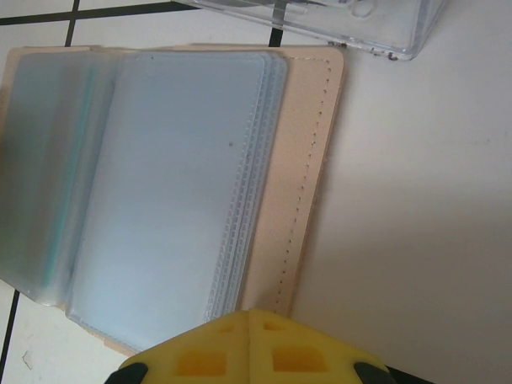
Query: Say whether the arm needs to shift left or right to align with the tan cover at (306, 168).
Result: right
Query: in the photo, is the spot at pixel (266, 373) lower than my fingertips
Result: yes
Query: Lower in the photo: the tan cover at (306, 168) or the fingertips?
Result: the fingertips
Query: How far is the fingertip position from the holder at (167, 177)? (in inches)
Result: 2 in
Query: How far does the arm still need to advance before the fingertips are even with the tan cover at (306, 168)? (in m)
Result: 0.02 m
